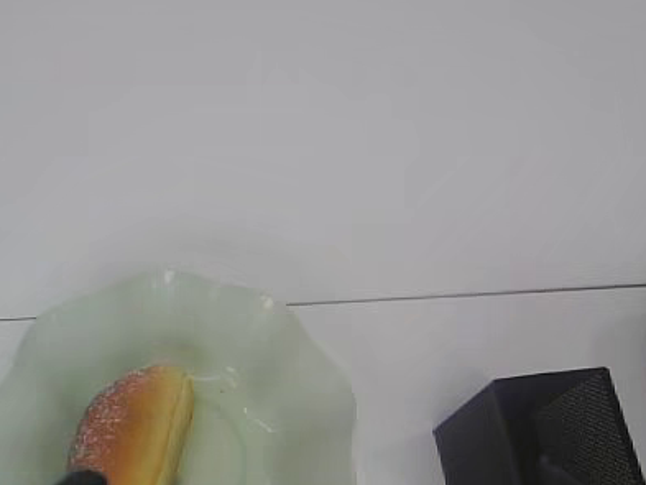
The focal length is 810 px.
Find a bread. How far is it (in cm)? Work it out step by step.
Location: (132, 429)
Edge pixels: (75, 443), (176, 472)
Apparent size = sqrt((176 - 75)^2 + (472 - 443)^2) = 105 px
Real size: about 6.1 cm
Distance from the camera = focal length * real size / apparent size = 810 * 6.1 / 105 = 47.1 cm
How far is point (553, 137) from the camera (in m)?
0.676
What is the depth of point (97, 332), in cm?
49.9
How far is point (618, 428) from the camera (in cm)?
46.2
